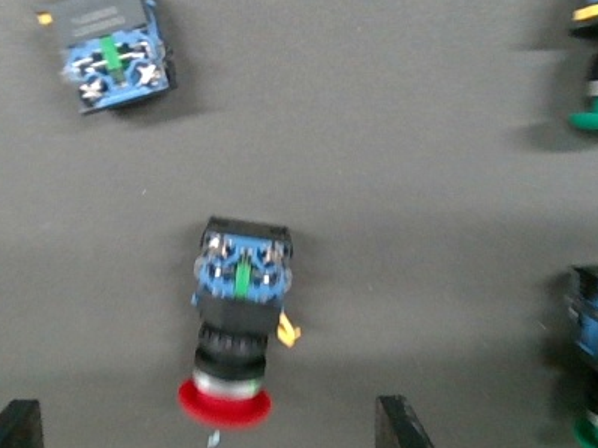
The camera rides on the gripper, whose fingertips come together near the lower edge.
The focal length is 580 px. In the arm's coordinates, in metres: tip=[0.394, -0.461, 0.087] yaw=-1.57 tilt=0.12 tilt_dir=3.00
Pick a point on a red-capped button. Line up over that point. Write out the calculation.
Red-capped button: pixel (236, 329)
Going straight down, the gripper lands at: (223, 349)
Gap right in the image ≈ 0.005 m
Gap up in the image ≈ 0.008 m
Image right, in the arm's axes = (cos(yaw), sin(yaw)) = (cos(-1.57), sin(-1.57)) = (0.001, -1.000)
Image up, in the arm's axes = (-sin(yaw), cos(yaw)) = (1.000, 0.001)
Move = gap right · image right + gap up · image up = 0.005 · (0.001, -1.000) + 0.008 · (1.000, 0.001) = (0.008, -0.005) m
Goal = tip + move = (0.394, -0.461) + (0.008, -0.005) = (0.402, -0.466) m
Distance to move = √(0.008² + (-0.005)²) = 0.009 m
Lined up before the move (within 0.02 m)? 0.009 < 0.02, so yes
